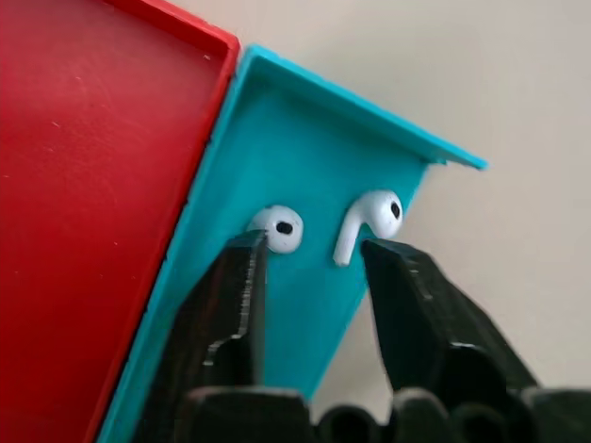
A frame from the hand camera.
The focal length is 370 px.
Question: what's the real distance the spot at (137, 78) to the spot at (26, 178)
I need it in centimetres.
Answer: 4.4 centimeters

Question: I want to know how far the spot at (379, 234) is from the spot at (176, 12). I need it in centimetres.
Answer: 8.8 centimeters

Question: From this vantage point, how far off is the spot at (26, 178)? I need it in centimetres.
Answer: 10.7 centimeters

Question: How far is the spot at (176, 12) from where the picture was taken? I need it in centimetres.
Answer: 8.2 centimeters

